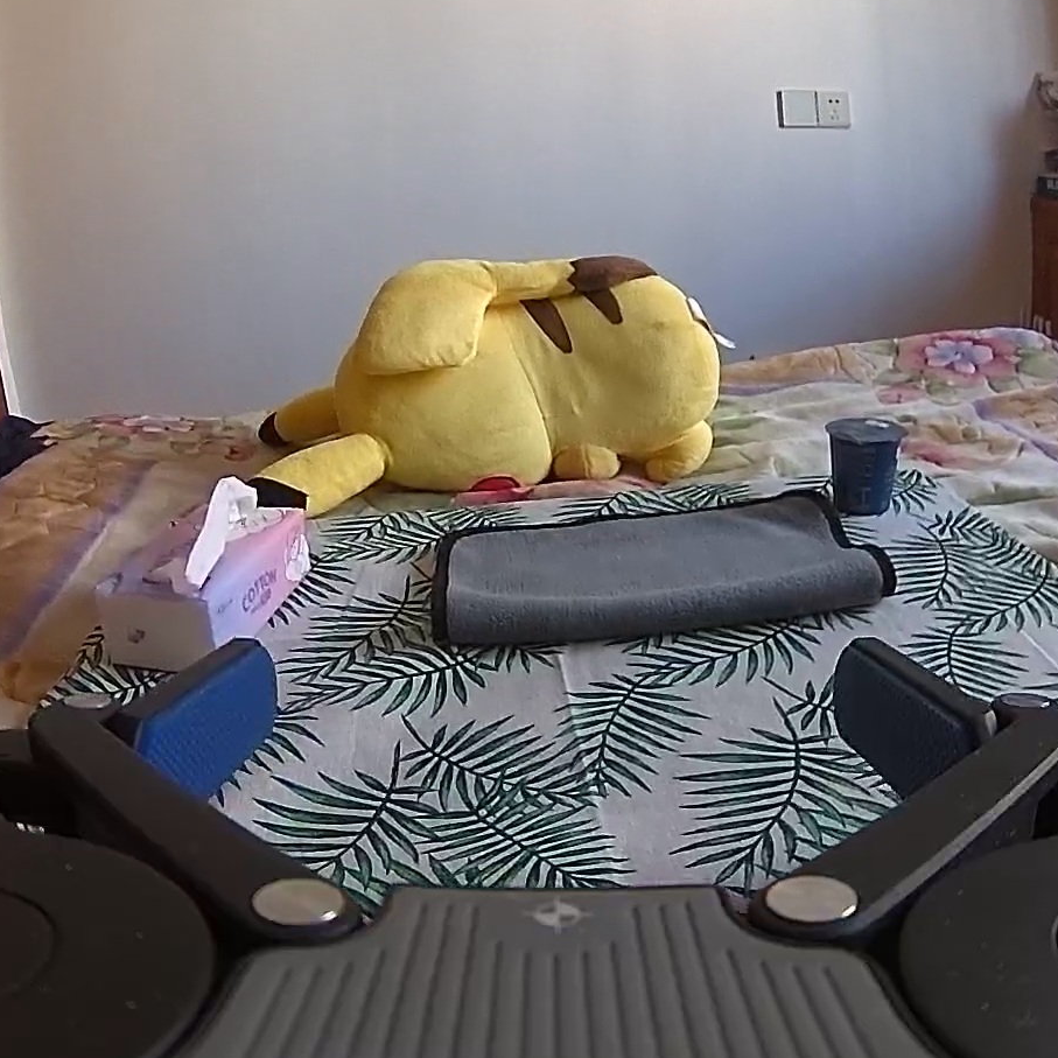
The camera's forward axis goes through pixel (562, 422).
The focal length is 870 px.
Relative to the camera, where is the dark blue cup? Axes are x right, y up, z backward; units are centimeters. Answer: (24.4, -1.5, -66.7)
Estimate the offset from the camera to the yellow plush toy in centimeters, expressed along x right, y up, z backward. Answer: (-2.9, 7.0, -84.1)
